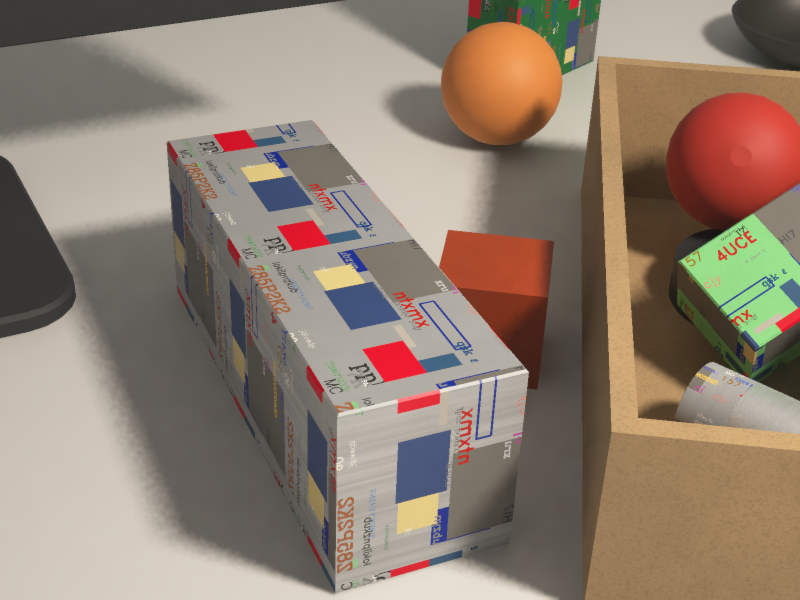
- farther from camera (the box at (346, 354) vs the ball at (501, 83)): The ball.
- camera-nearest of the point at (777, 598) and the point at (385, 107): The point at (777, 598).
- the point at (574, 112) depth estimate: 75.5 centimeters.
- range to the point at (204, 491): 46.3 centimeters.
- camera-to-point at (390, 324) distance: 42.3 centimeters.
